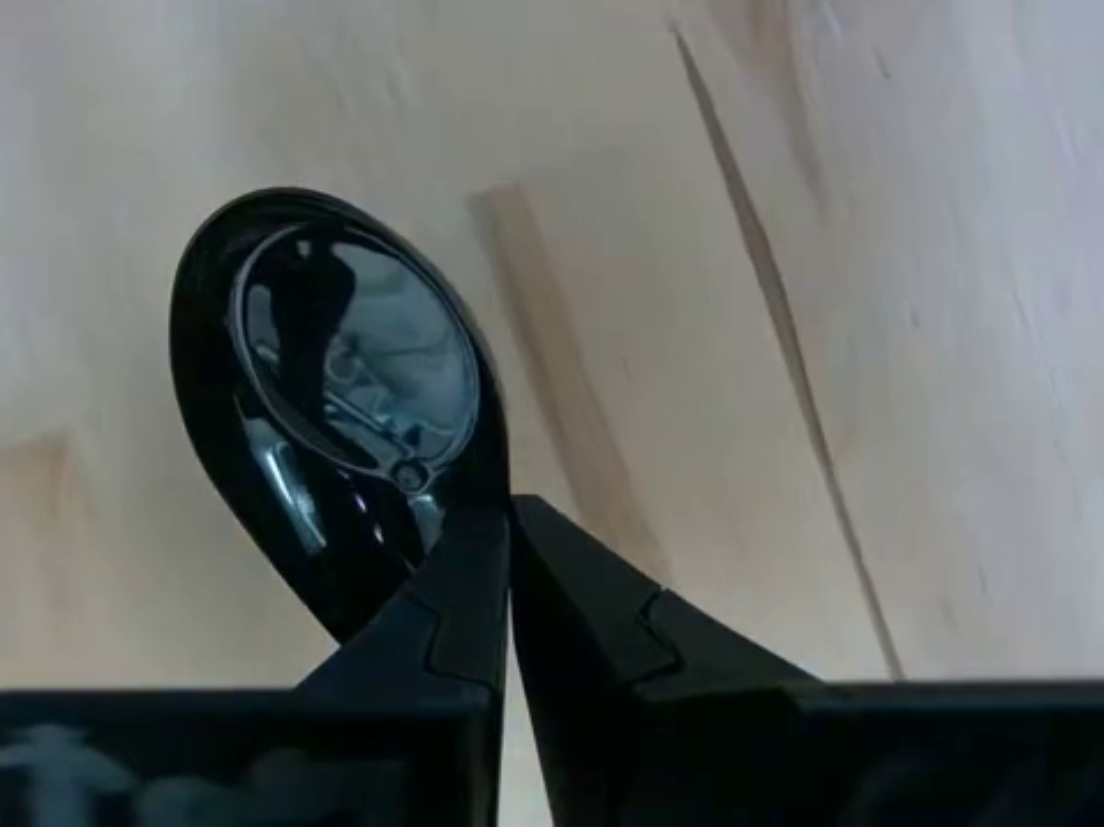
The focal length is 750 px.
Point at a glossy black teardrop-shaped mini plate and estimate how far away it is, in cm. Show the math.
Location: (333, 377)
Endpoints: (213, 480), (452, 291)
Apparent size = √((452 − 213)² + (480 − 291)²) = 305 px
Physical size ≈ 4.6 cm
Distance = focal length × physical size / apparent size = 750 × 4.6 / 305 = 11.3 cm
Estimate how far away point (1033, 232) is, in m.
0.126
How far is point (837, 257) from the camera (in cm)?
12.9
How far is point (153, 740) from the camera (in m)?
0.033
